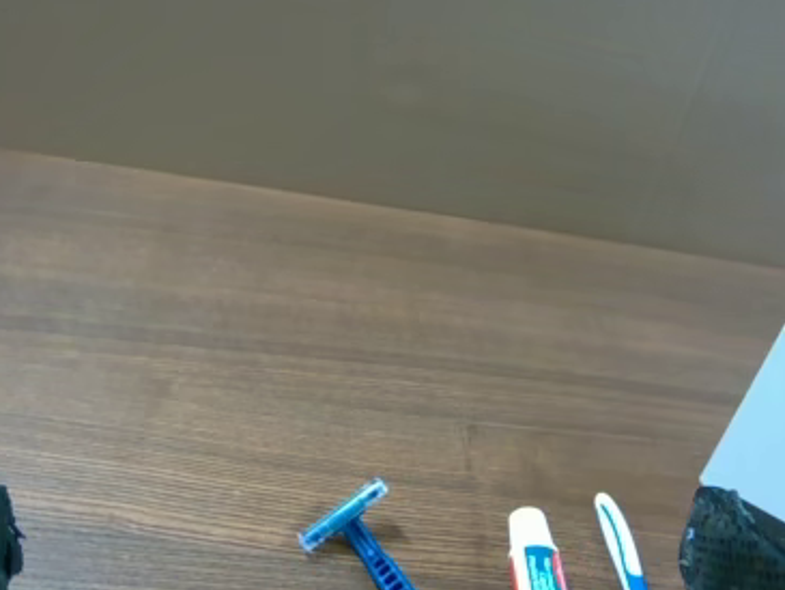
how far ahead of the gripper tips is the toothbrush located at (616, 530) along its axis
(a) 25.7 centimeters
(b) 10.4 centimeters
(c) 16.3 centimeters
c
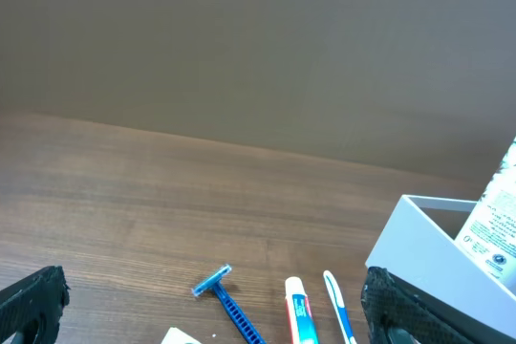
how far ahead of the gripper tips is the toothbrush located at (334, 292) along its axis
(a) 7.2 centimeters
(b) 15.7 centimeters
b
